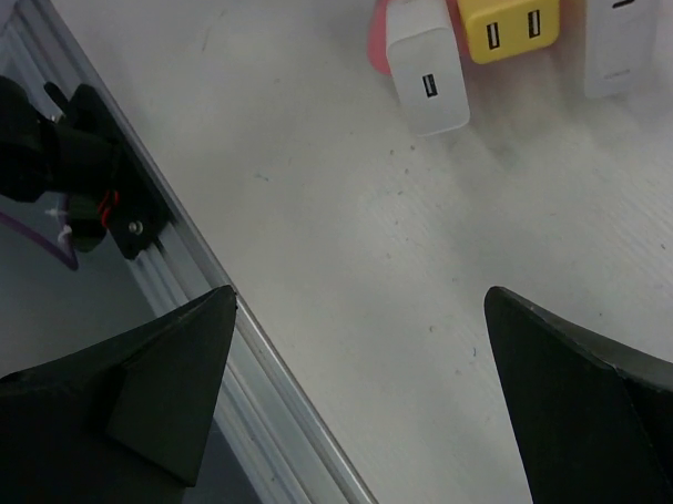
**Question:** Which way should the gripper move sideways to back away from the yellow plug, left or right, from the camera's view?
A: right B: left
**Answer:** B

**Question:** Want the yellow plug farther from the image centre? Push it from which side, right or left?
A: right B: left
**Answer:** B

